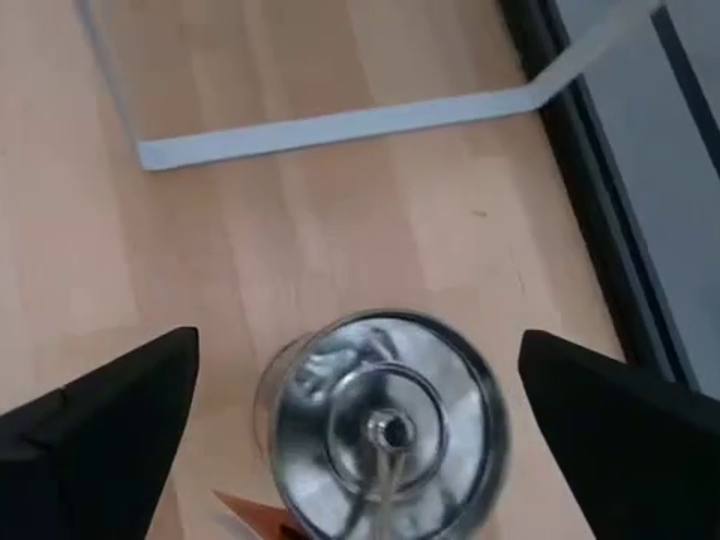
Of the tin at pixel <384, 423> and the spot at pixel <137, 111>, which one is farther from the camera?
The spot at pixel <137, 111>.
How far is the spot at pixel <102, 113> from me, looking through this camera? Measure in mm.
225 mm.
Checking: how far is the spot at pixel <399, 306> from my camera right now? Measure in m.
0.245 m.
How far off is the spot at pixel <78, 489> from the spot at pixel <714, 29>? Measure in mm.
2160 mm.
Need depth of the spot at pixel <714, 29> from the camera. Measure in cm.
167.4 cm.
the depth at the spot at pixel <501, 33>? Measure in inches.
11.7 in.
